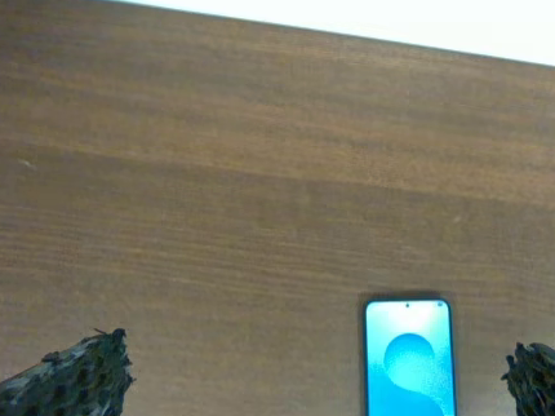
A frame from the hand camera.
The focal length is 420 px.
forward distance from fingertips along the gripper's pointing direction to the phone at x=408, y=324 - 20.9 centimeters.
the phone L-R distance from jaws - 6.9 centimeters right.
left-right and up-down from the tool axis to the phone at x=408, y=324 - 6.9 centimeters right and 17.0 centimeters down.
